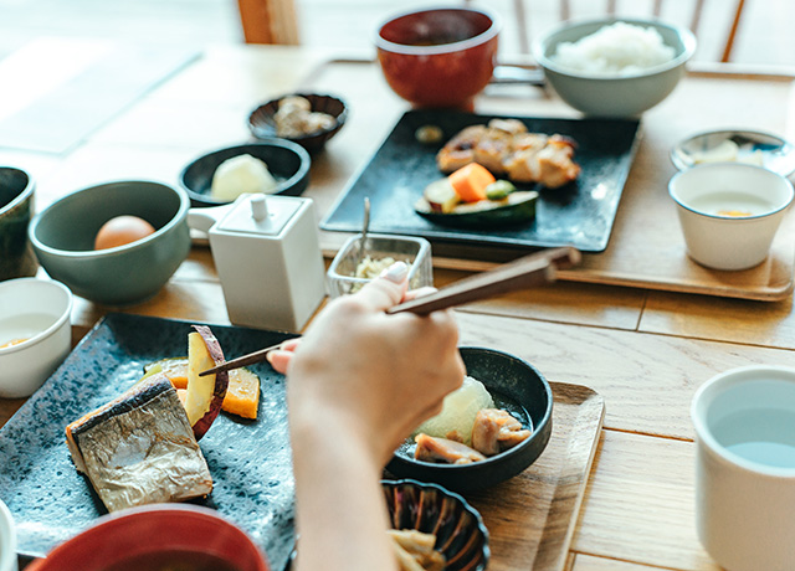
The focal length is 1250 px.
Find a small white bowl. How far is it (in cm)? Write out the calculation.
Pixel: (617, 85)
Endpoints: (544, 72), (683, 68)
Size in pixels = sqrt((683 - 544)^2 + (72 - 68)^2) = 139 px
Physical size ≈ 11.7 cm
Depth = focal length * physical size / size in pixels = 1250 * 11.7 / 139 = 105.2 cm
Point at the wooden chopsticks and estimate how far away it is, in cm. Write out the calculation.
Pixel: (460, 292)
Endpoints: (199, 374), (579, 255)
Size in pixels = sqrt((579 - 199)^2 + (374 - 255)^2) = 398 px
Physical size ≈ 18.8 cm
Depth = focal length * physical size / size in pixels = 1250 * 18.8 / 398 = 59.0 cm
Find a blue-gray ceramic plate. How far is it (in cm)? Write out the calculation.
Pixel: (552, 209)
Endpoints: (340, 196), (624, 181)
Size in pixels = sqrt((624 - 340)^2 + (196 - 181)^2) = 284 px
Physical size ≈ 22.4 cm
Depth = focal length * physical size / size in pixels = 1250 * 22.4 / 284 = 98.6 cm
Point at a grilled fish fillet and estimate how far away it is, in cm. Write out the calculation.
Pixel: (140, 448)
Endpoints: (71, 423), (211, 477)
Size in pixels = sqrt((211 - 71)^2 + (477 - 423)^2) = 150 px
Physical size ≈ 8.9 cm
Depth = focal length * physical size / size in pixels = 1250 * 8.9 / 150 = 74.2 cm
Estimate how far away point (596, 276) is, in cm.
88.5
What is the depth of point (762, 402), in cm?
67.5
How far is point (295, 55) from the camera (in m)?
1.328
